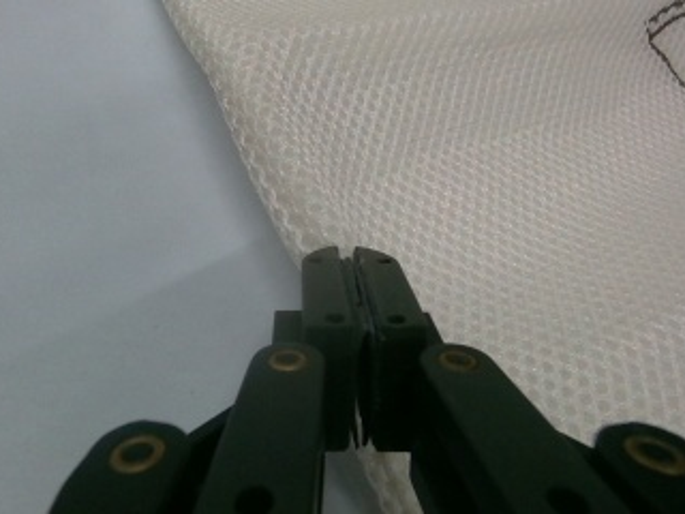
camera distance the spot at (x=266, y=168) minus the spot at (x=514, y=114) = -66mm
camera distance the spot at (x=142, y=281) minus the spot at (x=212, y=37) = -20mm
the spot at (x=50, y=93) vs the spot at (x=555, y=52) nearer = the spot at (x=50, y=93)
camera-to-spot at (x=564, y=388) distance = 121mm
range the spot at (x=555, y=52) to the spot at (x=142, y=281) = 184mm
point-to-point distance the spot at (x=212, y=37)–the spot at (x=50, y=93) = 50mm
